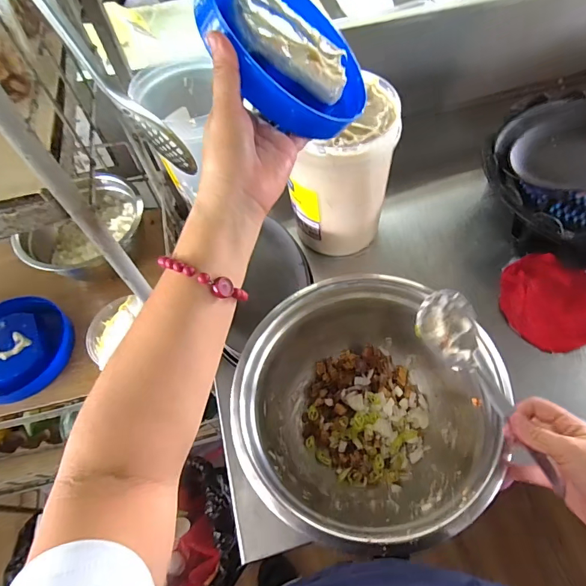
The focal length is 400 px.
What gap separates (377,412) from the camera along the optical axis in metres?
0.505

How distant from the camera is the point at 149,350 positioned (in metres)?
0.274

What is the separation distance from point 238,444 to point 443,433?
0.252 m

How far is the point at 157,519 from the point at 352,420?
0.294 metres

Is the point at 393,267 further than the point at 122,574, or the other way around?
the point at 393,267

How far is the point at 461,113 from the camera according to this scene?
2.882ft

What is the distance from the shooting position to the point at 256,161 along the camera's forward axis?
31.0 centimetres

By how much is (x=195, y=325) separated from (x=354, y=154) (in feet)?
0.988

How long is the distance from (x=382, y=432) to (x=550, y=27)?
3.254ft

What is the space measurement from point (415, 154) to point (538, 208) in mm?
459

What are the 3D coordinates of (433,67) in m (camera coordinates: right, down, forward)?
(0.348, -0.555, 0.973)

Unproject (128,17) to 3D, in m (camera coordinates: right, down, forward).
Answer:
(-0.401, -0.680, 1.041)

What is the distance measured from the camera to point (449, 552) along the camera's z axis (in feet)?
3.537

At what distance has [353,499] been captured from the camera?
1.517 ft

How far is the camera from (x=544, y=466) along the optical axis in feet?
1.111

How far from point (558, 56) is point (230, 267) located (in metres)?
1.051

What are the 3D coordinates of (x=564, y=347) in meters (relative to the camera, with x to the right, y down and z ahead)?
(0.392, 0.079, 0.545)

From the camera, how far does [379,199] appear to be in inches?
23.41

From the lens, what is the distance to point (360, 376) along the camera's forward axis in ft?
1.766

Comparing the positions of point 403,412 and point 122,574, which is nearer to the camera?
point 122,574

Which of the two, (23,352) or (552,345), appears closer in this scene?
(552,345)

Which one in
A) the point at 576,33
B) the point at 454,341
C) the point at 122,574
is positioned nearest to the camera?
the point at 122,574

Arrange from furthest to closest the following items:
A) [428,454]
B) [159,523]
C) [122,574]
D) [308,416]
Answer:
[308,416], [428,454], [159,523], [122,574]
